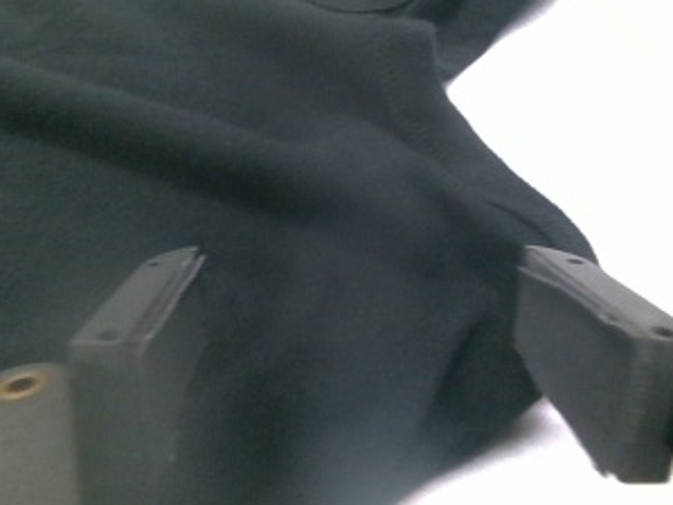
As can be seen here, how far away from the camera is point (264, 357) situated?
0.383 ft

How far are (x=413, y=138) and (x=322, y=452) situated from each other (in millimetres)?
106

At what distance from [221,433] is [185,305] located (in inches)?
1.40

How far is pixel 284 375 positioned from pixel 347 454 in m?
0.023

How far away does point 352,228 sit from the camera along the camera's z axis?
132 millimetres

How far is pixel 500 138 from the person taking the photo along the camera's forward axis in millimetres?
165

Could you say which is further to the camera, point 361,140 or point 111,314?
point 361,140

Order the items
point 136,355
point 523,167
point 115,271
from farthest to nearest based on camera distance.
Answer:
point 523,167 → point 115,271 → point 136,355

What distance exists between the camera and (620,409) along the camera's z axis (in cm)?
6.8

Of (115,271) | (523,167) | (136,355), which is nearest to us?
(136,355)

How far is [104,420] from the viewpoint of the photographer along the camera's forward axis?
61 mm

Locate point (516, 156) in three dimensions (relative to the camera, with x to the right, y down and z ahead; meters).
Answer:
(0.058, -0.031, 0.159)

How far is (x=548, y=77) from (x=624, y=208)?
0.058 metres

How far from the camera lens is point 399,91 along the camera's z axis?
17.2 centimetres

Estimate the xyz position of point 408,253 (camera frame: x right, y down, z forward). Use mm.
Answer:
(18, 0, 128)

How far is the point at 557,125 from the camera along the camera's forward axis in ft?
0.541

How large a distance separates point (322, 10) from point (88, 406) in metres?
0.178

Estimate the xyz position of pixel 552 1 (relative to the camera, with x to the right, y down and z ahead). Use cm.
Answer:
(8.7, -10.1, 19.9)

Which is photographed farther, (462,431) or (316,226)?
(316,226)

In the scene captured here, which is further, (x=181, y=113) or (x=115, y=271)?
(x=181, y=113)

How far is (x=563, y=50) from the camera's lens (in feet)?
0.599

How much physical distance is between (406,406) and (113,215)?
4.25 inches

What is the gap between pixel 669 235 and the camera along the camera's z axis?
141 mm
